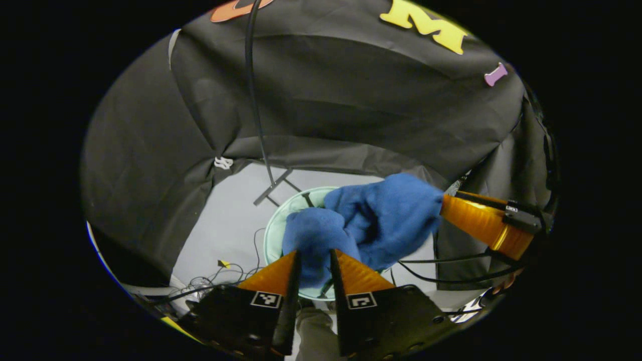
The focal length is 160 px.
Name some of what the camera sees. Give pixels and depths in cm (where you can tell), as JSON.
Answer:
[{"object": "grey floor", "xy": [225, 215], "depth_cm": 83.8}, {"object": "thin black pole", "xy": [253, 100], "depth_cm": 37.0}, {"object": "pale green laundry hamper", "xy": [275, 225]}]

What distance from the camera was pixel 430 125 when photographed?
1.738 ft

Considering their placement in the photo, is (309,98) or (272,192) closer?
(309,98)

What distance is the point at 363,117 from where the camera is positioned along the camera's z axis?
23.29 inches

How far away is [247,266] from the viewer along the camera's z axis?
2.374 ft

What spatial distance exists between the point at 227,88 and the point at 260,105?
179 mm

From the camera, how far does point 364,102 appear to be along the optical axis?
520 millimetres

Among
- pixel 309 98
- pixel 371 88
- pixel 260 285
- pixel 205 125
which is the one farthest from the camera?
pixel 205 125

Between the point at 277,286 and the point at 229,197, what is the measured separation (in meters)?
0.964

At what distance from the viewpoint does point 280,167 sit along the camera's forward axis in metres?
0.954

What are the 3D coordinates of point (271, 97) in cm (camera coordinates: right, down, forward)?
(-19.3, -38.7, 52.3)

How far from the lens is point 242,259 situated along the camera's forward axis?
74.0 centimetres

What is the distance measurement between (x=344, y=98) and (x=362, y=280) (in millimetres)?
611

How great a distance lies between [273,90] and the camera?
1.612ft

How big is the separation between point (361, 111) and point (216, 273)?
1250 millimetres

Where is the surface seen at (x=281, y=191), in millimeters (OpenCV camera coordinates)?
(-231, 53, 913)

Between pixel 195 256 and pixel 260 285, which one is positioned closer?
pixel 260 285

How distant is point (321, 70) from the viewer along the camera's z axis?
0.405 metres
